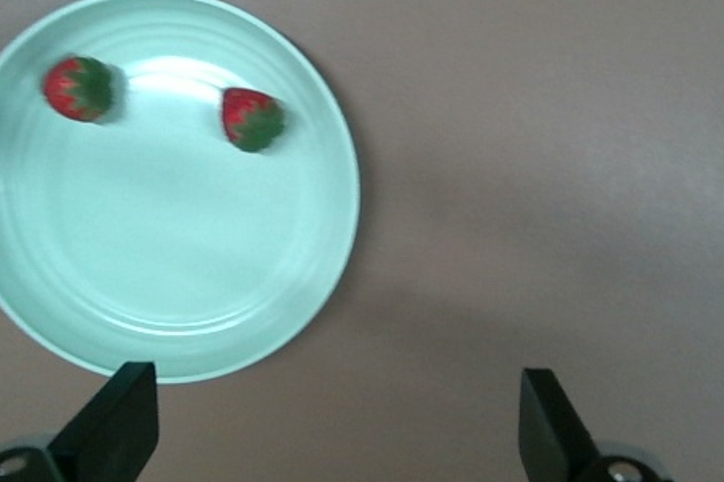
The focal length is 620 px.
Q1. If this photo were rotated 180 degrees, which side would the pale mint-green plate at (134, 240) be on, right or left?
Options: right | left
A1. right

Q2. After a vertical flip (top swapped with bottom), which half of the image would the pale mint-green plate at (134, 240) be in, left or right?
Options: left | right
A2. left

